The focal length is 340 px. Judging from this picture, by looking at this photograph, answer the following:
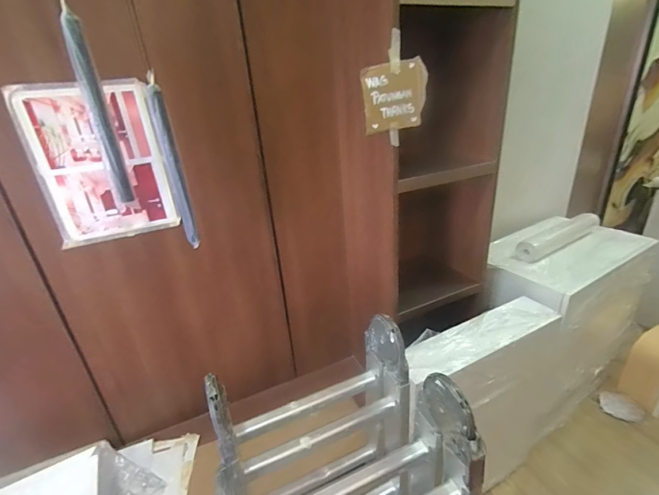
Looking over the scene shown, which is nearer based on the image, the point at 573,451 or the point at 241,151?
the point at 241,151

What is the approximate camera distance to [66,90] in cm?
90.0

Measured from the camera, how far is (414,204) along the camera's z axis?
1466mm

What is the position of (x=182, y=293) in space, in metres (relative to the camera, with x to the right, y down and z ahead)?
(-0.548, 0.173, 1.276)

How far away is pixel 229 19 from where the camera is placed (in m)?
0.970

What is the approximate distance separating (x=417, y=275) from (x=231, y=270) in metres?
0.811

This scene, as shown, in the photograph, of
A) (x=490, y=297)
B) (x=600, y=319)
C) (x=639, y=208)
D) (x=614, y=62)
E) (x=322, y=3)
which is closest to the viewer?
(x=322, y=3)

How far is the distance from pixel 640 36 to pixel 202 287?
8.012ft

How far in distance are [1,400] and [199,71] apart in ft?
4.261

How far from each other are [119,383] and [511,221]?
7.154 ft

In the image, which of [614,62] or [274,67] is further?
[614,62]

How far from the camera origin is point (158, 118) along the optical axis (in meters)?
0.872

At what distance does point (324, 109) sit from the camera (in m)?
1.269

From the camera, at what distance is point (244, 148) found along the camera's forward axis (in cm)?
114.6

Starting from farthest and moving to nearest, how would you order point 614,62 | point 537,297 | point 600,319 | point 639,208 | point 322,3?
point 639,208 → point 614,62 → point 600,319 → point 537,297 → point 322,3

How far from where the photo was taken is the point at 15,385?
1.186 metres

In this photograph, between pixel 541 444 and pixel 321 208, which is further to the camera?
pixel 541 444

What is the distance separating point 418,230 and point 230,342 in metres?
0.923

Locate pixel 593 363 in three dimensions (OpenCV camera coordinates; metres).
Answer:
(1.298, 0.569, 1.680)

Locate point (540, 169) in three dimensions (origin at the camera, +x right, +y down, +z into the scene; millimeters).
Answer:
(1211, -447, 1959)

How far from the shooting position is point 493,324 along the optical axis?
120.0cm

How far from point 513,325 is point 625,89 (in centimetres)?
160.8

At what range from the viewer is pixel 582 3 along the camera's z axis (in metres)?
1.568
